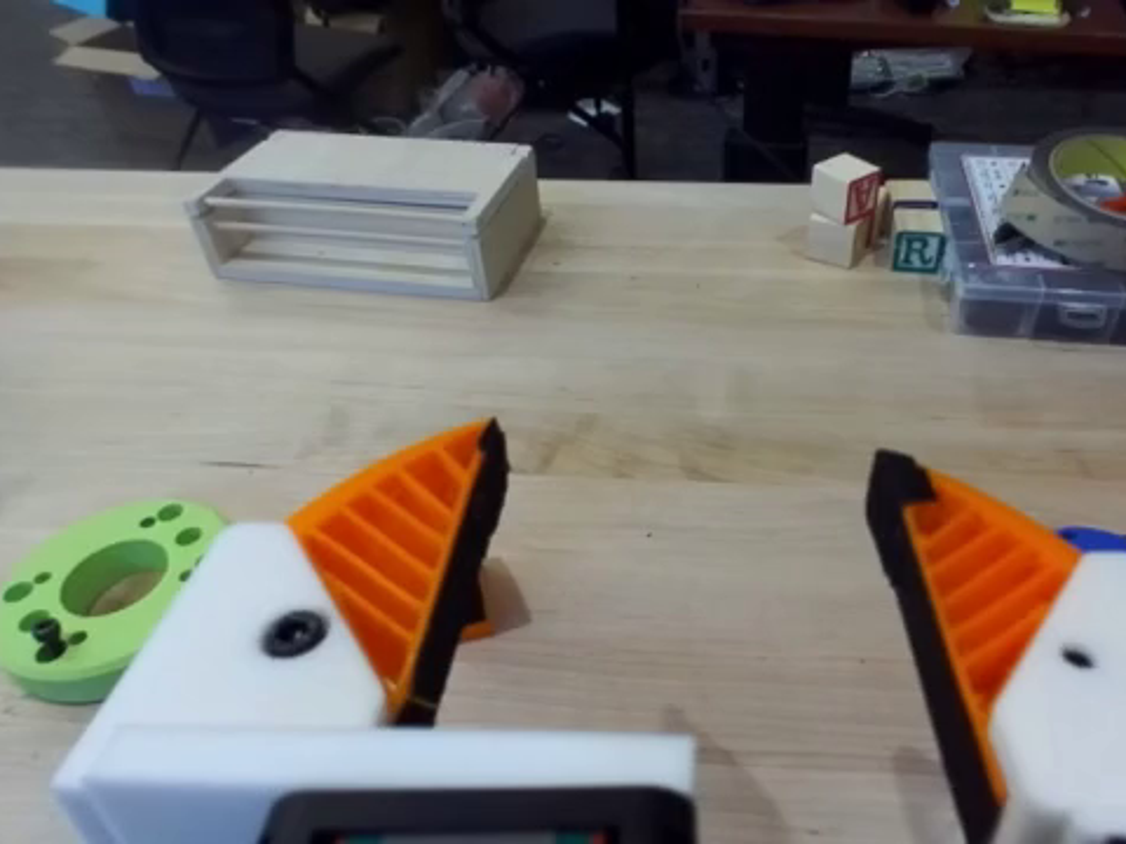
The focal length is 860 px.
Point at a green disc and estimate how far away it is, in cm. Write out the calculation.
Position in the image: (97, 582)
Endpoints: (23, 685), (150, 503)
Apparent size = √((150 − 23)² + (685 − 503)²) = 222 px
Physical size ≈ 8.3 cm
Distance from the camera = focal length × physical size ÷ apparent size = 860 × 8.3 ÷ 222 = 32.2 cm
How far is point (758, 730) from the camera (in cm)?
30.4
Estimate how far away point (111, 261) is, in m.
0.558
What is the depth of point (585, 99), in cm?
302.9
